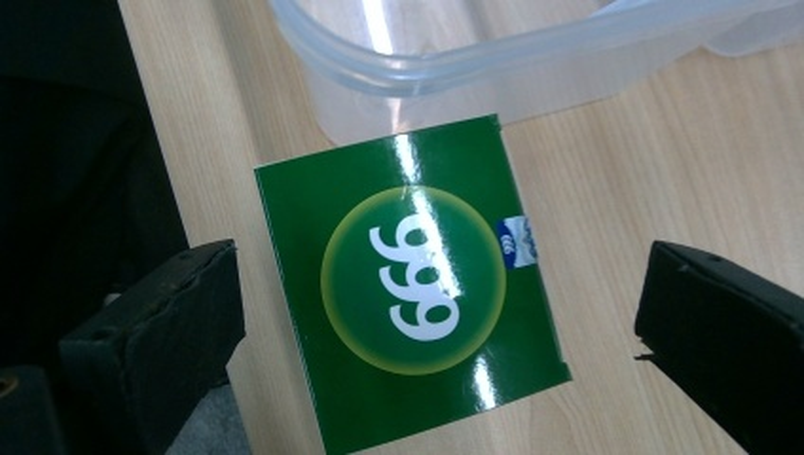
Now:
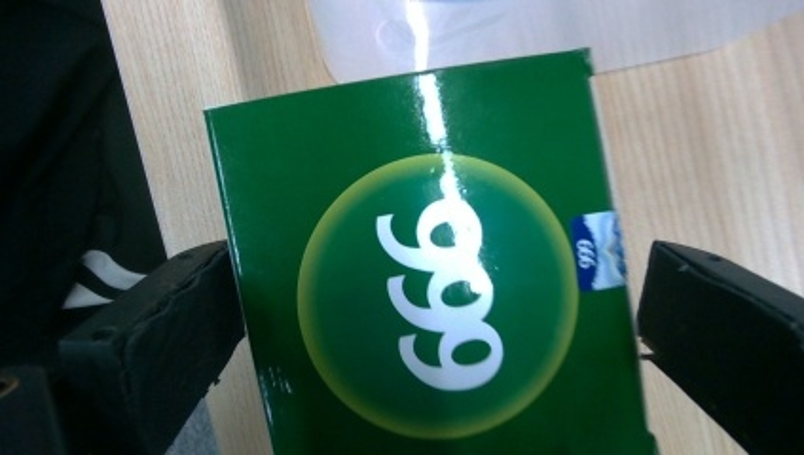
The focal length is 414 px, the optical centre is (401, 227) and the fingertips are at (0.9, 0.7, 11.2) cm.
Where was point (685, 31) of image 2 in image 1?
[589, 84]
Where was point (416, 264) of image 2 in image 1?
[397, 258]
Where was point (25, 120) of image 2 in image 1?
[69, 183]
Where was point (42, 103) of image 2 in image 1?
[83, 169]
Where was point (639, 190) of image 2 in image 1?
[569, 204]
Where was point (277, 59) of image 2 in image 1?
[281, 124]
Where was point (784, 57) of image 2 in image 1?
[663, 99]
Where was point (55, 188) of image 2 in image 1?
[86, 238]
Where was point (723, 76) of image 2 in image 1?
[621, 115]
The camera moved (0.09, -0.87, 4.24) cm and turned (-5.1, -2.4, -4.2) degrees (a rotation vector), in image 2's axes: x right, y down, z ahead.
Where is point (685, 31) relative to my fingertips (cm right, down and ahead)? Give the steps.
Same point in image 1: (589, 84)
Lens distortion: small
Corrected for the turn = (589, 84) rotated by (5.1, 2.4, 4.2) degrees = (629, 54)
Shift in x = 629 − 685 = -56 px
Pixels from centre = 629 − 401 = 228 px
Depth = (focal length × move right − pixels from centre × move ahead) ÷ shift = (414 × 0.09 − 228 × 4.24) ÷ (-56) = (37.26 − 966.72) ÷ (-56) = -929.46 ÷ (-56) = 16.6 cm
Right of the camera ≈ 11.5 cm
Down from the camera ≈ -8.0 cm
From the fingertips = (right, down, depth) − fingertips = (11.5, -8.0, 16.6) − (0.9, 0.7, 11.2) = (10.6, -8.7, 5.4) cm
Between the fingers? no
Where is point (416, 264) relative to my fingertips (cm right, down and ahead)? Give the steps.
Same point in image 1: (397, 258)
Lens distortion: small
Corrected for the turn = (397, 258) rotated by (5.1, 2.4, 4.2) degrees = (413, 221)
Shift in y = 221 − 264 = -43 px
Pixels from centre = 221 − 227 = -6 px
Depth = (focal length × move down − pixels from centre × move ahead) ÷ shift = (414 × (-0.87) − (-6) × 4.24) ÷ (-43) = (-360.18 − (-25.44)) ÷ (-43) = -334.74 ÷ (-43) = 7.8 cm
Right of the camera = (x − centre x) × depth ÷ focal length = (416 − 401) × 7.8 ÷ 414 = 0.3 cm
Down from the camera = (y − centre y) × depth ÷ focal length = (264 − 227) × 7.8 ÷ 414 = 0.7 cm
From the fingertips = (right, down, depth) − fingertips = (0.3, 0.7, 7.8) − (0.9, 0.7, 11.2) = (-0.6, 0.0, -3.4) cm
Between the fingers? maybe
